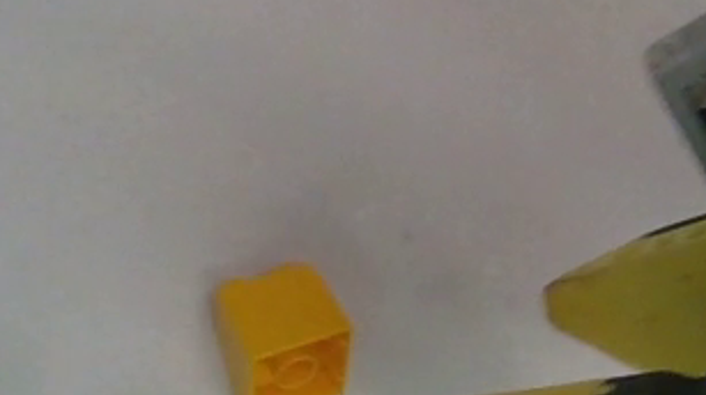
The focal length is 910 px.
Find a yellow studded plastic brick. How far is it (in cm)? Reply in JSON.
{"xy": [284, 327], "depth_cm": 25.8}
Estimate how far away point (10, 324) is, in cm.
24.9
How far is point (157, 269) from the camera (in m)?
0.269
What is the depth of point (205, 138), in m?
0.282
